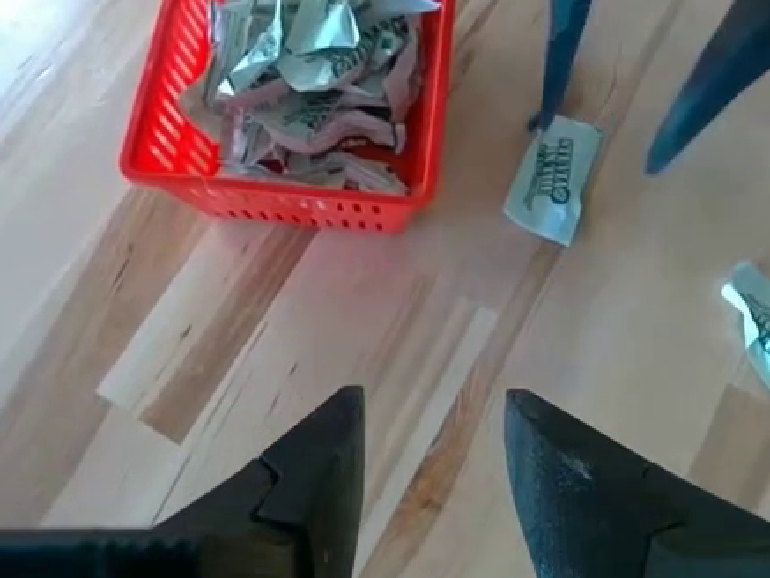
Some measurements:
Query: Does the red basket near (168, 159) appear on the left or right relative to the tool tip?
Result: left
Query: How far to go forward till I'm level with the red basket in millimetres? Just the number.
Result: 134
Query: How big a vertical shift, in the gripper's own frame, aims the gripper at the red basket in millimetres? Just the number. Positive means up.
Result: 39
